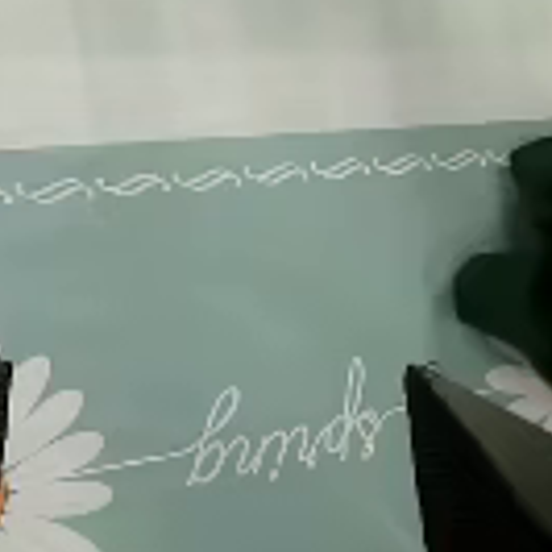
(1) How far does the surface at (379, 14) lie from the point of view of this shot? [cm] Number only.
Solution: 49.3
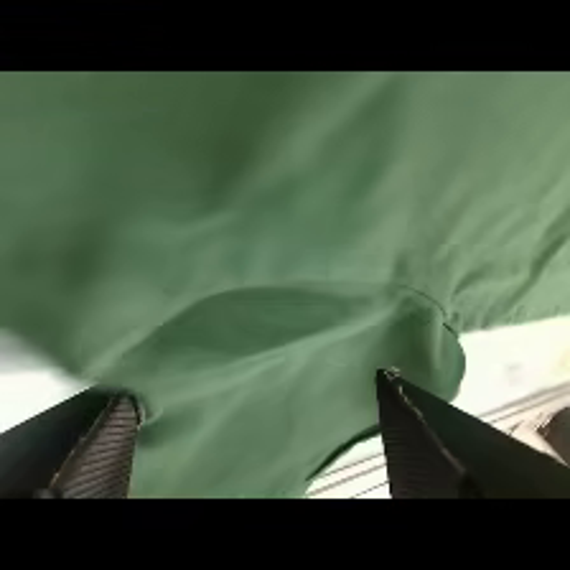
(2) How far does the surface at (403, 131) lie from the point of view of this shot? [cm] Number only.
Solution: 17.6
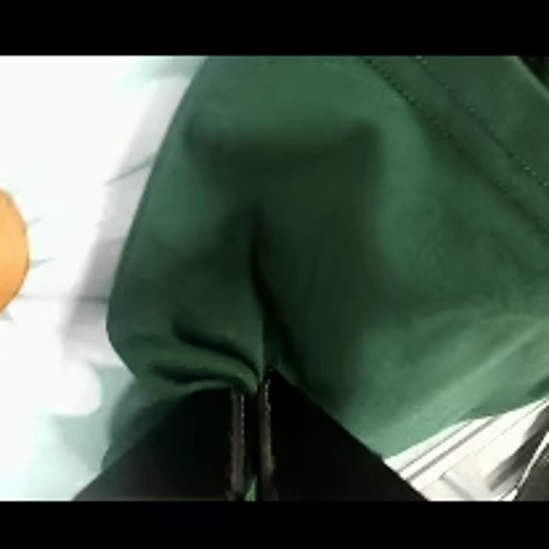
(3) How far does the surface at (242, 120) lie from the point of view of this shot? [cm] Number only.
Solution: 14.6
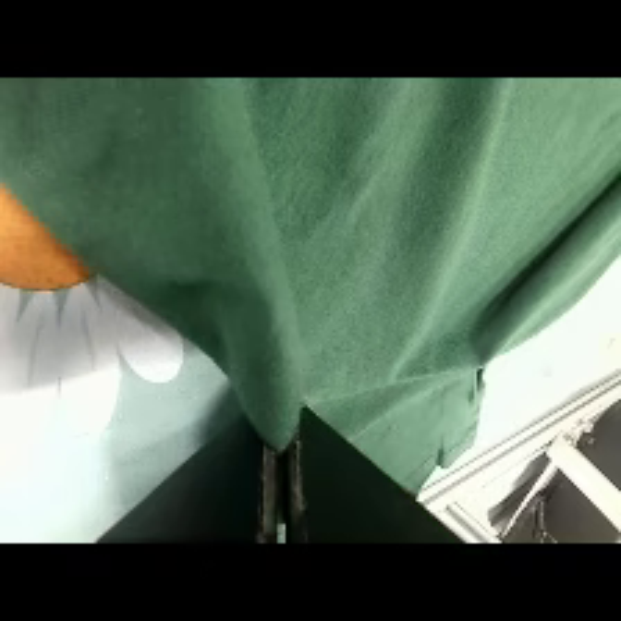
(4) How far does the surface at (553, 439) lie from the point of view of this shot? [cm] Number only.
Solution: 54.0
